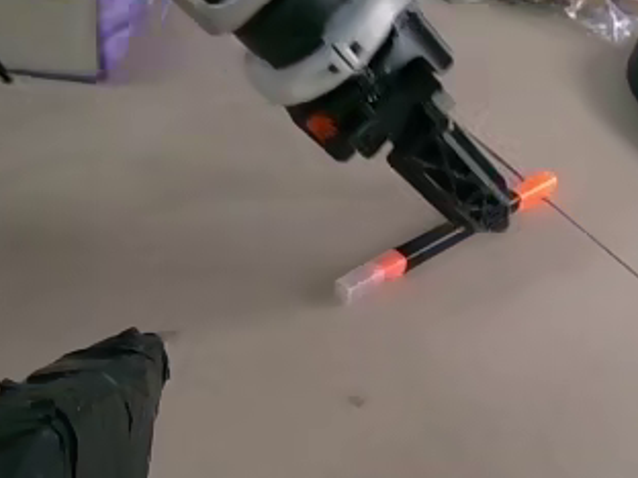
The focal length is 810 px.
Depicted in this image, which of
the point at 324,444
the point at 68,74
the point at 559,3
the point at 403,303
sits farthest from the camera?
the point at 559,3

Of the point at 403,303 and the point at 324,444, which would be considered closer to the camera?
the point at 324,444

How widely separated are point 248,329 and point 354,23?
0.394 ft

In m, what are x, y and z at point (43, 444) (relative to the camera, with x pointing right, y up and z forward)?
(-0.024, -0.018, 0.069)

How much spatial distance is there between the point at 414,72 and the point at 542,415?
0.453ft

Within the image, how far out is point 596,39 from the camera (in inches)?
21.67

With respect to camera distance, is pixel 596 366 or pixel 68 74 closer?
pixel 596 366

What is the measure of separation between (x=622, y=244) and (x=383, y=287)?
0.410 ft

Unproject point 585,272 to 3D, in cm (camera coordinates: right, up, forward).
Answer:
(12.1, -1.5, 36.1)

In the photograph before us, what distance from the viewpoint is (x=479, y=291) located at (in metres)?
0.34

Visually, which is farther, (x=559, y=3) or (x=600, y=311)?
(x=559, y=3)

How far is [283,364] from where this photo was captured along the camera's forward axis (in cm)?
30.1

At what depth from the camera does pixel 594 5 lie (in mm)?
556

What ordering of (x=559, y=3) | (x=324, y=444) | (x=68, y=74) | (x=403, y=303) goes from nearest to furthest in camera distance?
(x=324, y=444), (x=403, y=303), (x=68, y=74), (x=559, y=3)

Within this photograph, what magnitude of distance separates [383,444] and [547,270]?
0.13m

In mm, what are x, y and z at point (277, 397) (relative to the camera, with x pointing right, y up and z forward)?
(-15, -57, 288)

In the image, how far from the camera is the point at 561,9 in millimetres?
563

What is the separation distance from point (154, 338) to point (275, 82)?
204 millimetres

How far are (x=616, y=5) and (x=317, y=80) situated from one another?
0.36 m

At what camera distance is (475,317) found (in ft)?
1.09

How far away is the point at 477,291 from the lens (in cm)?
34.4

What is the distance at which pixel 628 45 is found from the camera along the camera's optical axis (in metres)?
0.55

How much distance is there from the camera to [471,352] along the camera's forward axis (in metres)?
0.32
